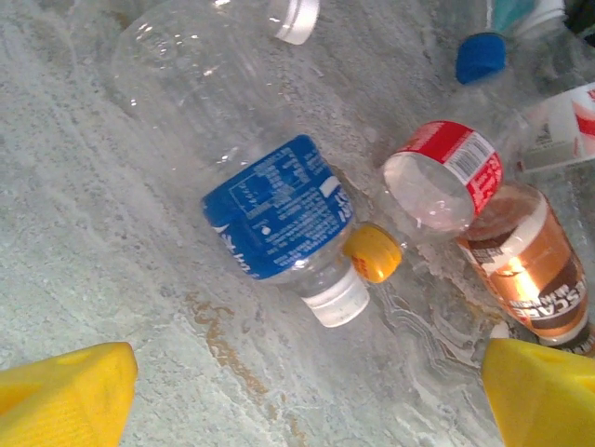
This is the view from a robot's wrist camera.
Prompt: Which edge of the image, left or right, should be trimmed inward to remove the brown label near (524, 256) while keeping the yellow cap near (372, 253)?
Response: right

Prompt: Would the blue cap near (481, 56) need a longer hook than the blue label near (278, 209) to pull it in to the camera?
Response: yes

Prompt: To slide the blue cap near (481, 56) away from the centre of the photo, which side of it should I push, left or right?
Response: left

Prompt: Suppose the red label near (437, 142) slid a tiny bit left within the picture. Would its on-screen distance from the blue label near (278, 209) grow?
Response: no

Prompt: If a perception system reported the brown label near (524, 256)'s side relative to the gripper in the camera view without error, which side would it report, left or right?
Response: right

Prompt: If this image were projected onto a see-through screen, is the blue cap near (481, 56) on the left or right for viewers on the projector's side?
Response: right

